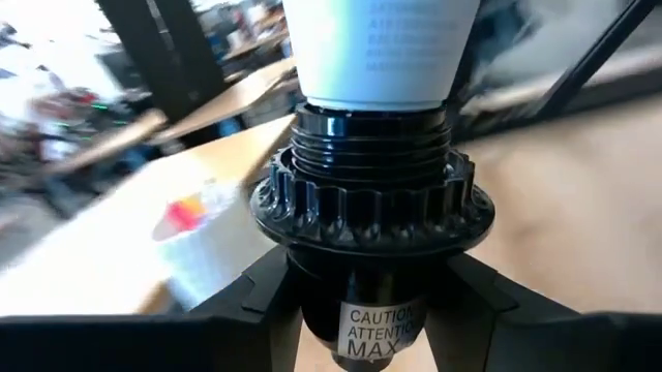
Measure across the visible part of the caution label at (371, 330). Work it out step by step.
True size ≈ 2.1 cm
Endpoints: (340, 331), (420, 329)
Apparent size = sqrt((420 - 340)^2 + (331 - 329)^2) = 80 px
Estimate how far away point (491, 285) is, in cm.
6.8
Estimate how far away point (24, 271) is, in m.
0.872
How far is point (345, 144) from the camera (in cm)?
7.3
